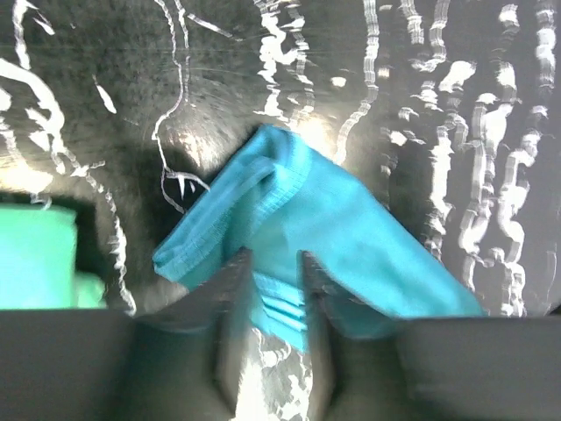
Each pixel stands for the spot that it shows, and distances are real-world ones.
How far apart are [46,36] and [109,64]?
2.0 cm

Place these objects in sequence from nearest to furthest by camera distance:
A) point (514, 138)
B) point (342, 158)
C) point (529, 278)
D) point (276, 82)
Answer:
1. point (276, 82)
2. point (342, 158)
3. point (514, 138)
4. point (529, 278)

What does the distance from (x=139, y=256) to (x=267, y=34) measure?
10.9cm

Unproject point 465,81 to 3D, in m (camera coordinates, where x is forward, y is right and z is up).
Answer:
(0.196, 0.107, 0.077)

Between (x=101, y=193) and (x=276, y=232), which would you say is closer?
(x=101, y=193)

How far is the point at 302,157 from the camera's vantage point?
0.143 metres

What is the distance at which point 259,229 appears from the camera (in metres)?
0.158

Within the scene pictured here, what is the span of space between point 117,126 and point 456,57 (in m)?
0.179

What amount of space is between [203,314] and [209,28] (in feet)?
0.371

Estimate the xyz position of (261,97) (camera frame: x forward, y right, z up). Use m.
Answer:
(0.150, -0.009, 0.051)

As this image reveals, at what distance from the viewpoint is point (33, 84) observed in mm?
117

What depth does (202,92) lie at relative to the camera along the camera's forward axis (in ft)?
0.460

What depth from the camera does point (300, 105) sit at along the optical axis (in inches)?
6.25

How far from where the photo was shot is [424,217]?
0.210 m

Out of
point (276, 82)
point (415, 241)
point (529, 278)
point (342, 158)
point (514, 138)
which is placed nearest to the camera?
point (276, 82)

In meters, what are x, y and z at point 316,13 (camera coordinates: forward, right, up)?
(0.151, 0.015, 0.089)

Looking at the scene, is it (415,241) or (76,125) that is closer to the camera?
(76,125)

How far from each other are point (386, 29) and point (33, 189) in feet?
0.558

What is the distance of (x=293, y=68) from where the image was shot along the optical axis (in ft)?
0.502

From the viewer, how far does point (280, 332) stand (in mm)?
175

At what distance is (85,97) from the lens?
12.4 centimetres

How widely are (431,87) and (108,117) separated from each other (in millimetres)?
163

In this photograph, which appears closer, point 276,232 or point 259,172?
point 259,172
